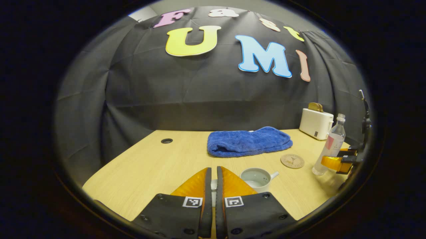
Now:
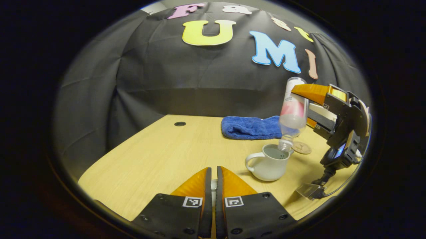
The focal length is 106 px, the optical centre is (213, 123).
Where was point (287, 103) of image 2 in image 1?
moved
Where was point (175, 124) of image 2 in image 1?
[162, 141]
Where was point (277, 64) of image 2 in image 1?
[266, 70]
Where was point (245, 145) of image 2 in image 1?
[230, 164]
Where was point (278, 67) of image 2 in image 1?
[267, 73]
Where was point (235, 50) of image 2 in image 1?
[221, 58]
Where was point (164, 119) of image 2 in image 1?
[152, 135]
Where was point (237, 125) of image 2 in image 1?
[221, 143]
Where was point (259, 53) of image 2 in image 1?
[246, 60]
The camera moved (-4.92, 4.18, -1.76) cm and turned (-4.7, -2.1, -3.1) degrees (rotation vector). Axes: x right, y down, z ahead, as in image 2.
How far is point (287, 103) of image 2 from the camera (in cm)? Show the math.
Same point in image 1: it moved, so can't triangulate
Depth ≈ 19.4 cm
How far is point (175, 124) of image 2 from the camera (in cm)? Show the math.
Same point in image 1: (162, 141)
Lens distortion: too large to triangulate
Depth ≈ 51.5 cm
